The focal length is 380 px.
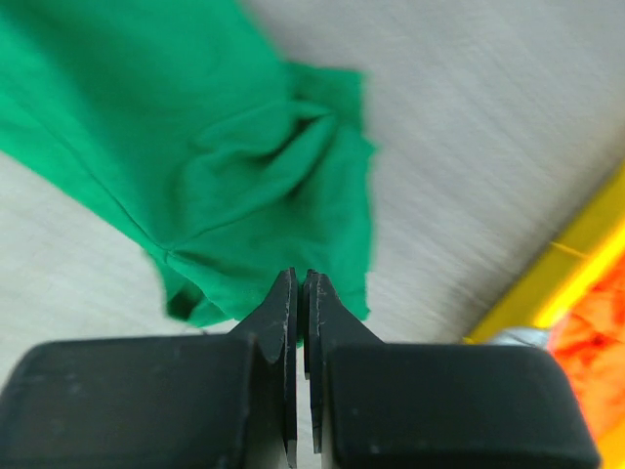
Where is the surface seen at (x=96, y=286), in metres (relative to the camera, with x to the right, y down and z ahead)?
(-0.175, 0.042, 0.305)

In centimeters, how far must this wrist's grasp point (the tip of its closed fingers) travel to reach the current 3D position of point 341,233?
16.4

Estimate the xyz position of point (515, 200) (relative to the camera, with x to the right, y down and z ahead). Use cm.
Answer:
(18.6, -3.1, 35.1)

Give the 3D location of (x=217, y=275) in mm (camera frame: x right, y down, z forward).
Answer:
(-74, 31, 292)

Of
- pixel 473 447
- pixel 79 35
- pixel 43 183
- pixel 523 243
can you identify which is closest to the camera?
pixel 473 447

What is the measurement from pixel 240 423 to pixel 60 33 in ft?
0.978

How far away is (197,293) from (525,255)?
310 millimetres

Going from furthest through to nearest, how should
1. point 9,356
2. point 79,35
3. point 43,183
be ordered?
point 9,356 > point 43,183 > point 79,35

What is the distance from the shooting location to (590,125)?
34.2cm

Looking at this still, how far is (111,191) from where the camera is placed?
27.1 cm

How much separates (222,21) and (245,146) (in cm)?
8.5

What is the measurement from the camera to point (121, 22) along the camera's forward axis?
25.1 cm

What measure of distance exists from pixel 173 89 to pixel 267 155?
8.0cm

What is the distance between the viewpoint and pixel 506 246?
0.365 metres

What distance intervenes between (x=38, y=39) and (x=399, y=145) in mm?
261

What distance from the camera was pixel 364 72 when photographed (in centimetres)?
29.2

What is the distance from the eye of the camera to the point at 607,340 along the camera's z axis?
352 mm

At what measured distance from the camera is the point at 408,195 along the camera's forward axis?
0.330 m

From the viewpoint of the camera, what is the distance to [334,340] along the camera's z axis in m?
0.081

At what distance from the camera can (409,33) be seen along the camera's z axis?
28.9 cm

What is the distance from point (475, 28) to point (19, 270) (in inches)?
15.71

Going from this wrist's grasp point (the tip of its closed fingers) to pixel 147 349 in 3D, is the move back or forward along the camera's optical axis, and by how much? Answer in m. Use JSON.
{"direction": "back", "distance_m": 0.115}

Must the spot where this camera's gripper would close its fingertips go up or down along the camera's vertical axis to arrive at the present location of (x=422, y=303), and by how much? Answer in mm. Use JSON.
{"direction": "down", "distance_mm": 49}

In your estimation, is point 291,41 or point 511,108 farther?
point 511,108

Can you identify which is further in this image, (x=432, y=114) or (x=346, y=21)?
(x=432, y=114)

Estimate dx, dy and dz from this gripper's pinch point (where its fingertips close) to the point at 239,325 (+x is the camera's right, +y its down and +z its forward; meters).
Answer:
(-0.014, 0.003, -0.061)

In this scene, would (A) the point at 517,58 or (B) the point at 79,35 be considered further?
(A) the point at 517,58
